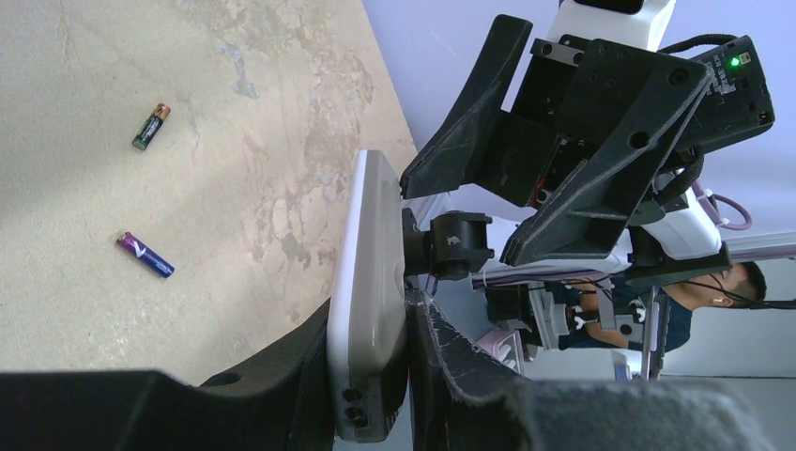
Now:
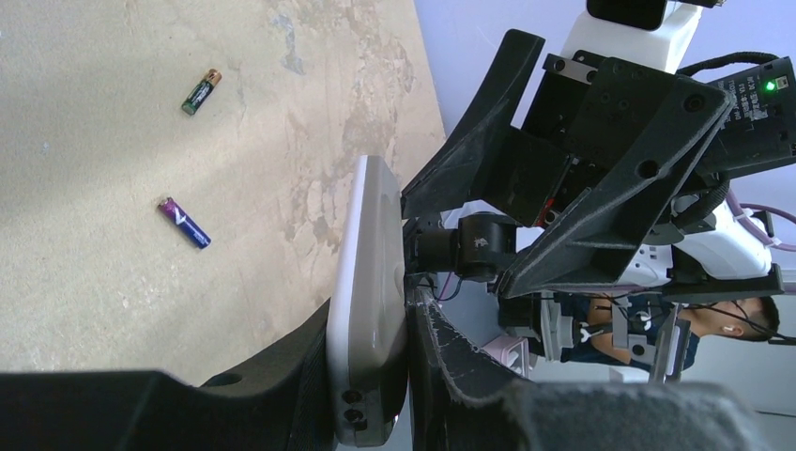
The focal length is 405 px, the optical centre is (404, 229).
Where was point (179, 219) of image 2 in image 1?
[139, 252]
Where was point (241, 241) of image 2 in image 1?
[207, 267]
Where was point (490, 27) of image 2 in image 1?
[444, 31]
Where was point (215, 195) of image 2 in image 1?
[175, 225]
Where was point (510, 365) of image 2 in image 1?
[503, 358]
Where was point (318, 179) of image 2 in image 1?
[282, 198]
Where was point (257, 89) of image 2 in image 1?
[210, 118]
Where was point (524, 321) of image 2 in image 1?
[513, 314]
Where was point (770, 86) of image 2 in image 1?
moved
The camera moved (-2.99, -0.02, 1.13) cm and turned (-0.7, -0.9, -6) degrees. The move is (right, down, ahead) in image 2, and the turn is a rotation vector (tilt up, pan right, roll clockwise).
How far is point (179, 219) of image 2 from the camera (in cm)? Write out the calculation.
Same point in image 1: (139, 252)
Lens distortion: small
Without the rotation = (139, 252) rotated by (0.7, 0.9, 6) degrees = (147, 220)
Disparity in x = 147 − 179 = -32 px
Pixels from centre = 147 − 404 = -257 px
Depth = (focal length × move right − pixels from centre × move ahead) ÷ disparity = (405 × (-2.99) − (-257) × 1.13) ÷ (-32) = (-1210.95 − (-290.41)) ÷ (-32) = -920.54 ÷ (-32) = 28.8 cm
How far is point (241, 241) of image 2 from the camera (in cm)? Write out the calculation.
Same point in image 1: (207, 267)
Lens distortion: small
Without the rotation = (207, 267) rotated by (0.7, 0.9, 6) degrees = (212, 241)
Disparity in x = 212 − 241 = -29 px
Pixels from centre = 212 − 404 = -192 px
Depth = (focal length × move right − pixels from centre × move ahead) ÷ disparity = (405 × (-2.99) − (-192) × 1.13) ÷ (-29) = (-1210.95 − (-216.96)) ÷ (-29) = -993.99 ÷ (-29) = 34.3 cm
